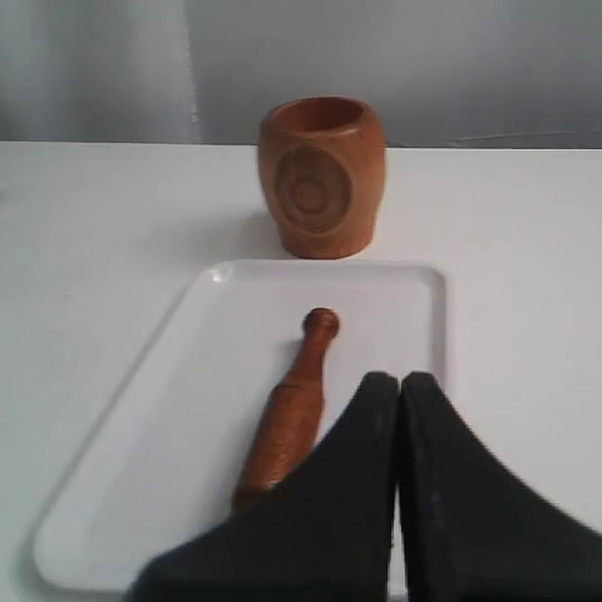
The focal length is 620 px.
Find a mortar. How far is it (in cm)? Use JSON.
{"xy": [322, 174], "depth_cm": 48.1}
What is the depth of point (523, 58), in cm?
75.9
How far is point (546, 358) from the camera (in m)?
0.425
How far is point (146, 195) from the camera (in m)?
0.651
